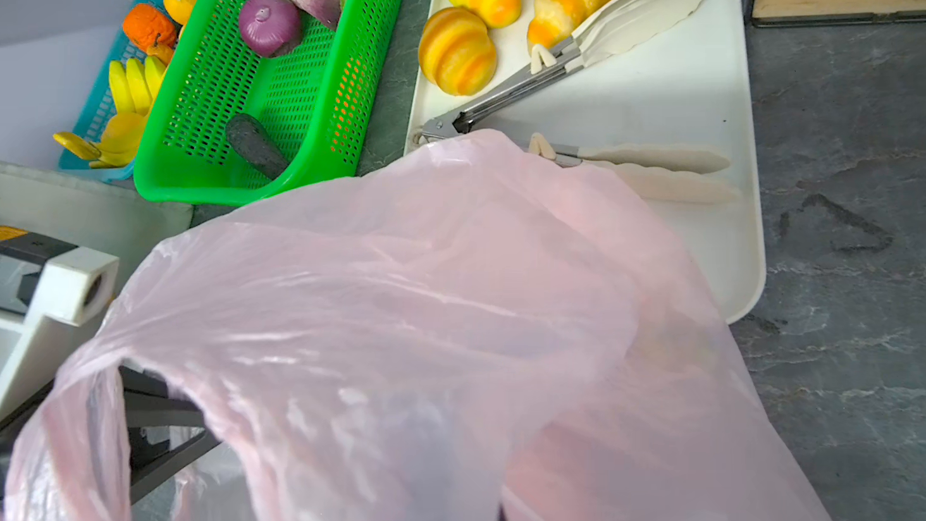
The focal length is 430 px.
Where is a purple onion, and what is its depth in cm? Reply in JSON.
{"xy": [272, 30], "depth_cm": 51.8}
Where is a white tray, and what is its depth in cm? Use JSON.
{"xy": [668, 91], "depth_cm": 30.7}
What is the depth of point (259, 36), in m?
0.52
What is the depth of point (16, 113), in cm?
61.7
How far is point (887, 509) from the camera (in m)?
0.20
